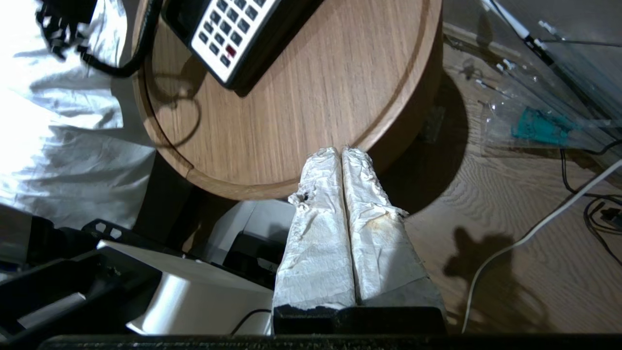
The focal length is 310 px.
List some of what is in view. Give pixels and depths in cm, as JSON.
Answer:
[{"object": "plastic bag", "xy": [535, 127], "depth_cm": 62.9}]

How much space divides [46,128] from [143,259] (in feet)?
1.454

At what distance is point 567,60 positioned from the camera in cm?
52.5

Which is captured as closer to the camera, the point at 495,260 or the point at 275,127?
the point at 275,127

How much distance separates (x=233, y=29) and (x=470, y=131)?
686 millimetres

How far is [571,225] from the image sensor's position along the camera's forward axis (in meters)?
0.721

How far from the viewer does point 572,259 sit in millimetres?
722

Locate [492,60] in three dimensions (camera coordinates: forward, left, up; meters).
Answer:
(0.776, -0.447, 0.290)

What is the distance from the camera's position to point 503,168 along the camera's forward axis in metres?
0.779

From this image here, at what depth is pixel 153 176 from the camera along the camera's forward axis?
0.814 m

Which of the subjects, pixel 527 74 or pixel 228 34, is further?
pixel 527 74

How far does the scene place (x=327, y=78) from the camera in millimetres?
331

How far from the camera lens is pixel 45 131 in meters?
0.585

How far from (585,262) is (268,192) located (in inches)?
31.07

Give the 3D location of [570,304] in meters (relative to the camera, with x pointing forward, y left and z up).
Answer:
(0.726, -0.601, -0.300)

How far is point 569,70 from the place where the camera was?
20.91 inches

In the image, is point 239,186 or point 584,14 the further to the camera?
point 584,14

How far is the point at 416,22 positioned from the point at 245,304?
15.61 inches
